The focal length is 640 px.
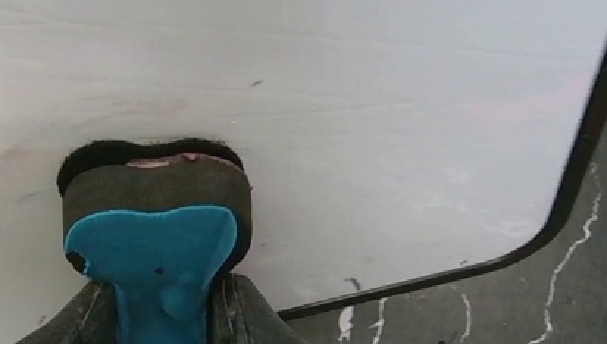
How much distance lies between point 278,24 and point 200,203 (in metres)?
0.036

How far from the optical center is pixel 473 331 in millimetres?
218

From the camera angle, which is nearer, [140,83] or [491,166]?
[140,83]

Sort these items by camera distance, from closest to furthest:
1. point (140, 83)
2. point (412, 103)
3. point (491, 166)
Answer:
point (140, 83) < point (412, 103) < point (491, 166)

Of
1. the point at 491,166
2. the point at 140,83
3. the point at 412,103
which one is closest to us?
the point at 140,83

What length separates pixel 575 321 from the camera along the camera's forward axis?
220mm

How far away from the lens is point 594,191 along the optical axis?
226 millimetres

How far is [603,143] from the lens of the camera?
0.228 meters

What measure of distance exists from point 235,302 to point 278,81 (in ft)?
0.144

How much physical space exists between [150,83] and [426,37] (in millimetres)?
55

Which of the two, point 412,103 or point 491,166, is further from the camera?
point 491,166

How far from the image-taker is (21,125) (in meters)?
0.116

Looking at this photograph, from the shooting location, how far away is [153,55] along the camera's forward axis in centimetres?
11.6

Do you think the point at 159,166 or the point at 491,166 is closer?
the point at 159,166

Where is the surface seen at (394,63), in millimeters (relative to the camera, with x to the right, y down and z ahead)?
(17, -21, 134)

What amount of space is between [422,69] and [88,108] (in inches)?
2.66

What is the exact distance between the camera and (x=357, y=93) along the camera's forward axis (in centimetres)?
13.6

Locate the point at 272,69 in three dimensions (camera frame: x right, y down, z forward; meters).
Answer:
(-0.007, -0.020, 0.126)

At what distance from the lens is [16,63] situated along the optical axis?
0.352 ft

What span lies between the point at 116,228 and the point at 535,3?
0.303 feet

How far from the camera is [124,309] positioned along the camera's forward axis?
0.417 ft

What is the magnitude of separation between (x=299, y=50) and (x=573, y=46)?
60mm

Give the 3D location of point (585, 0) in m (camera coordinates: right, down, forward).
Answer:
(0.055, -0.033, 0.138)
